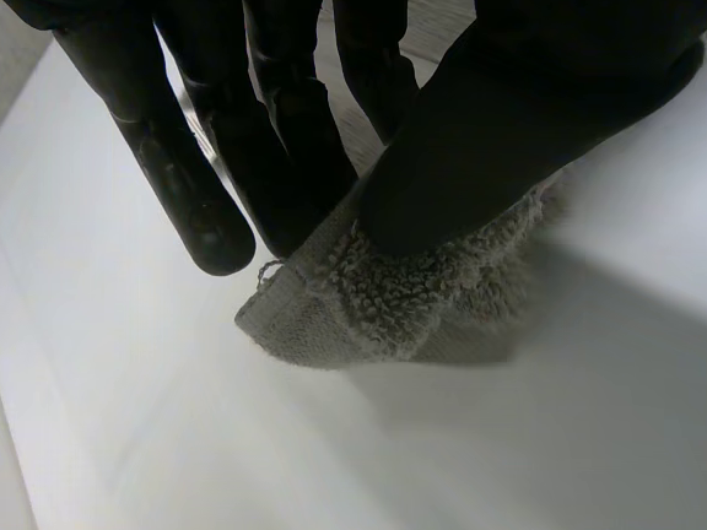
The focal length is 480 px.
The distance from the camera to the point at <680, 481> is 13.6 centimeters.
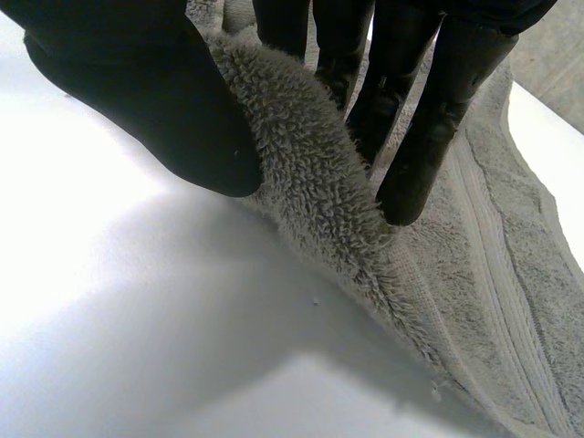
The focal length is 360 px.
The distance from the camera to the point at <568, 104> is 56.4 centimeters.
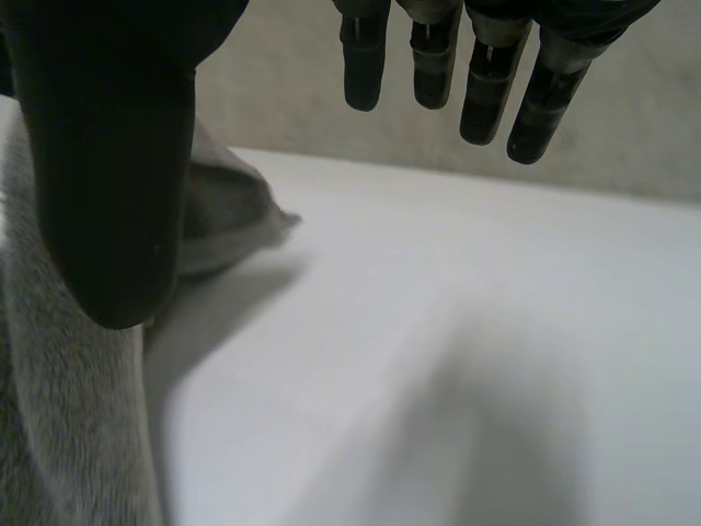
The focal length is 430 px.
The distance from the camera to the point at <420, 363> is 37.5 centimeters.
